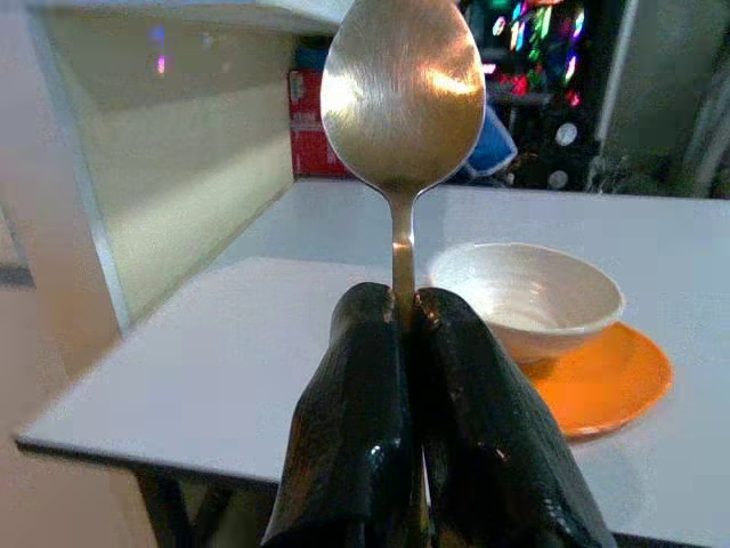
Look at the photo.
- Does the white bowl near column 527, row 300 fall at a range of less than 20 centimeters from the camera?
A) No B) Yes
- A
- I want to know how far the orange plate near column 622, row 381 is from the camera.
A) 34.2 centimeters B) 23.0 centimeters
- A
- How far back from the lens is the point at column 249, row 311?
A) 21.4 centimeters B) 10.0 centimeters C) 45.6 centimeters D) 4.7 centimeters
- C
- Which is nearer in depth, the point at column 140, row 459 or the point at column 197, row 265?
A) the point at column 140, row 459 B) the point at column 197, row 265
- A
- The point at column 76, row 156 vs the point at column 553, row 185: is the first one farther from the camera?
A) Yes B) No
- B
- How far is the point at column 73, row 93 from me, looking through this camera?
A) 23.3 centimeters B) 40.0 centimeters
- B
